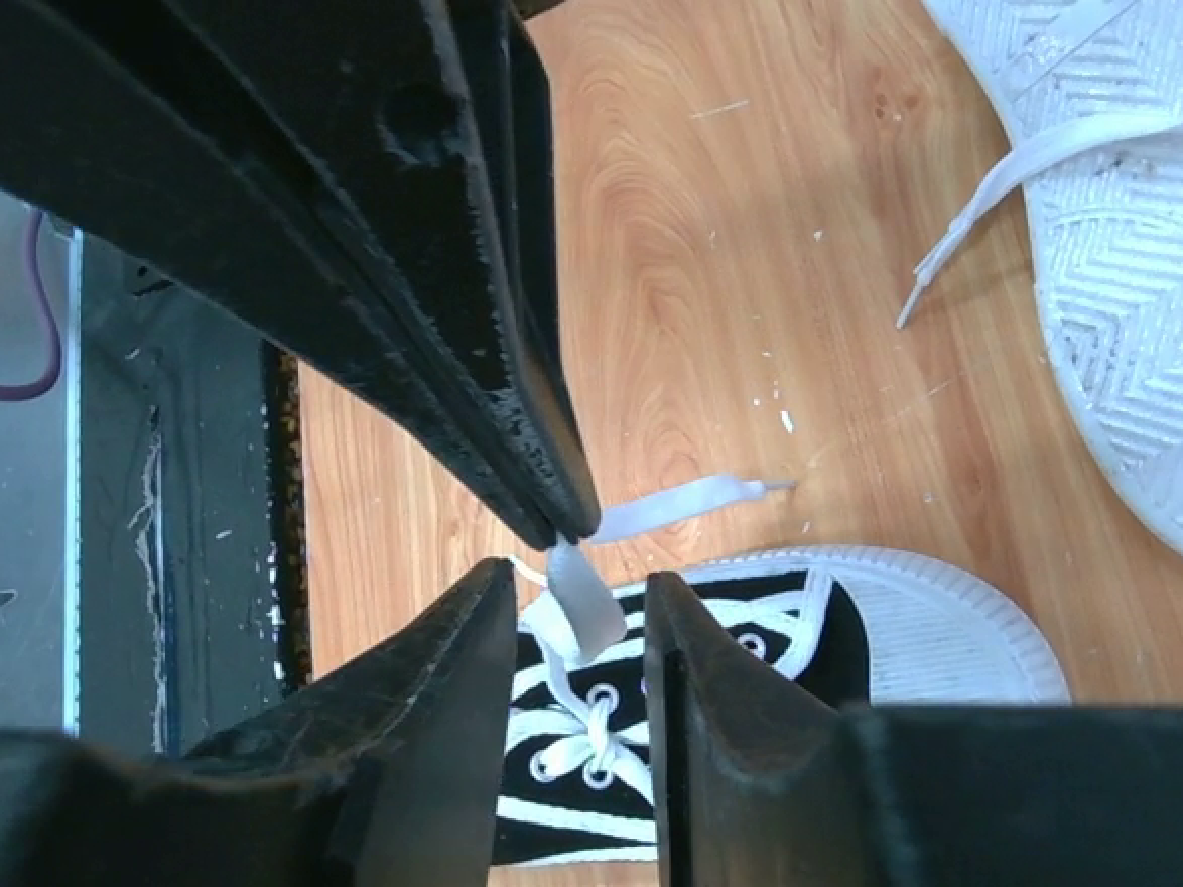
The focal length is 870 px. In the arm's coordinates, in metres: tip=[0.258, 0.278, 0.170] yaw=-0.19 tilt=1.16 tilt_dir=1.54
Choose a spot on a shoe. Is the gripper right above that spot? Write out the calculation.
Shoe: at (873, 623)
Where the gripper would land: (577, 583)
Error right in the image ≈ 0.041 m
Error up in the image ≈ 0.002 m
Image right, in the arm's axes = (cos(yaw), sin(yaw)) = (cos(-0.19), sin(-0.19)) = (0.982, -0.189)
Image up, in the arm's axes = (-sin(yaw), cos(yaw)) = (0.189, 0.982)
Move = error right * image right + error up * image up = 0.041 * (0.982, -0.189) + 0.002 * (0.189, 0.982) = (0.041, -0.006) m
New position = tip + move = (0.258, 0.278) + (0.041, -0.006) = (0.299, 0.272) m
Length of the move = sqrt(0.041^2 + (-0.006)^2) = 0.041 m
Lined up (within 0.02 m)? 0.041 >= 0.02, so no
